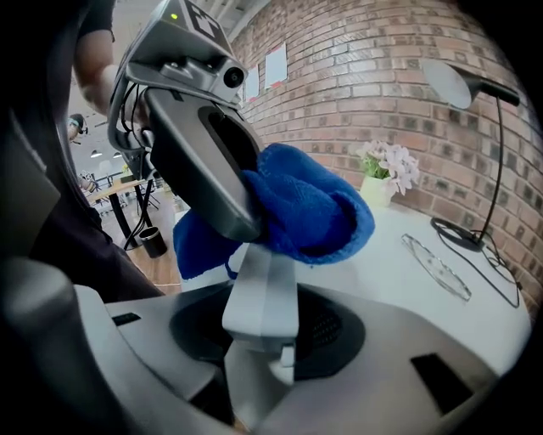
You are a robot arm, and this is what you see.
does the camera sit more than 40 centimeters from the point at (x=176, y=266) Yes.
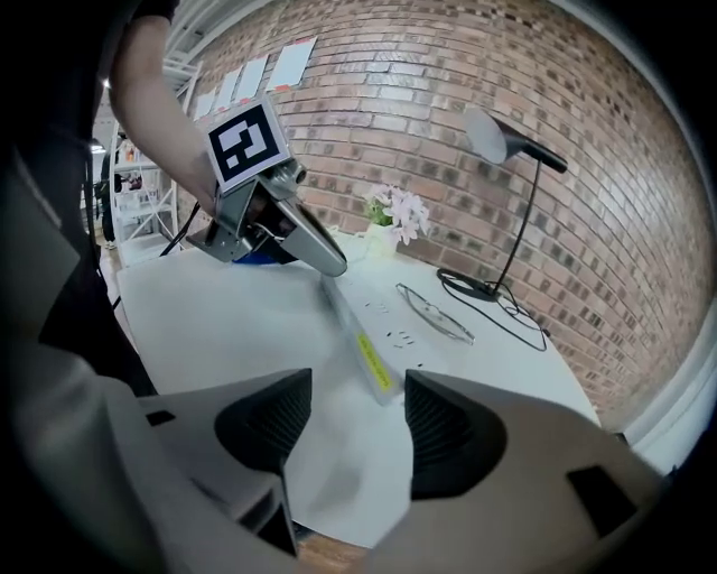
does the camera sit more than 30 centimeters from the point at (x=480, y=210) Yes.
